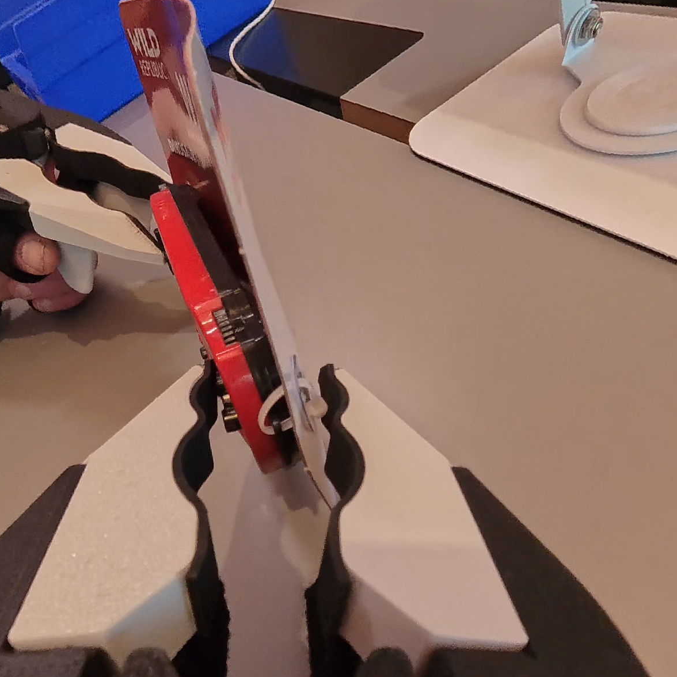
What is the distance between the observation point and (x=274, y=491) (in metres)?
0.201

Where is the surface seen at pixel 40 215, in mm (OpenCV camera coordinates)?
(-142, -57, 213)

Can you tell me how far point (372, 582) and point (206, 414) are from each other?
63mm

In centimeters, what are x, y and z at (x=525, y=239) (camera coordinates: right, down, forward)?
(9.3, -4.7, 26.9)

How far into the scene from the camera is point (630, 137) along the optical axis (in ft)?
0.947

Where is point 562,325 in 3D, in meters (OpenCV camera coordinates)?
(0.097, -0.002, 0.229)

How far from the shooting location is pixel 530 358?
221 mm

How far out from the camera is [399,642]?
0.202 ft

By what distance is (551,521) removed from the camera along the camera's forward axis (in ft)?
0.570

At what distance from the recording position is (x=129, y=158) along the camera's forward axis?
10.24 inches

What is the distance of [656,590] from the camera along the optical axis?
154mm

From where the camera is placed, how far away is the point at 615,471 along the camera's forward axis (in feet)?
0.597

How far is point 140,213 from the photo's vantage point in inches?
10.70
